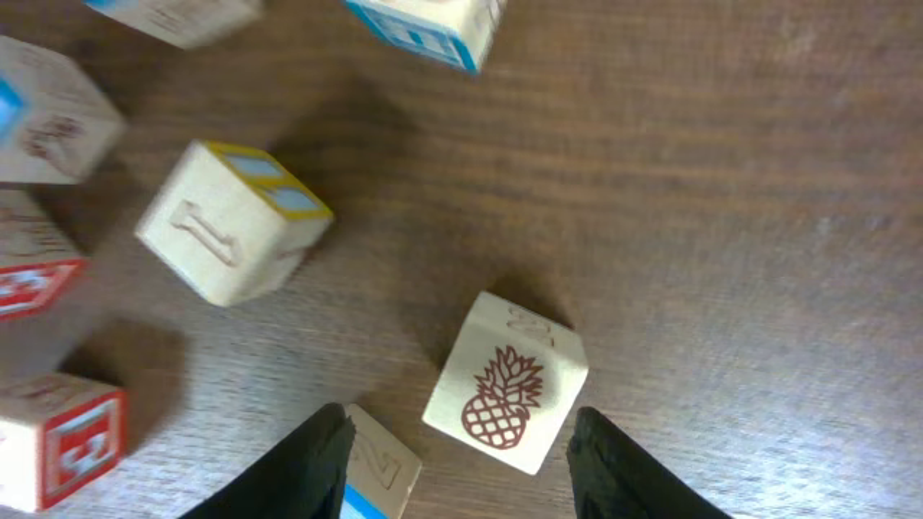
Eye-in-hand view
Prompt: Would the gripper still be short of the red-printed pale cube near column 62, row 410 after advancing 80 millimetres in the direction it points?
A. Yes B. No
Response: B

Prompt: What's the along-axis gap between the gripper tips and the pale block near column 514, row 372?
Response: 16 millimetres

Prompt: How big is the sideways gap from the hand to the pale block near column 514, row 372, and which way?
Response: Right 13 millimetres

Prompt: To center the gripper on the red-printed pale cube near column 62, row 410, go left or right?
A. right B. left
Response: B

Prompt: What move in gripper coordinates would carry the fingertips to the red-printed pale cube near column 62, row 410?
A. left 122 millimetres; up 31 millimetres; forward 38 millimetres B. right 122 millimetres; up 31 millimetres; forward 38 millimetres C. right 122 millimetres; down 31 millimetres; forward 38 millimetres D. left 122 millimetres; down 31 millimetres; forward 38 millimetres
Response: D

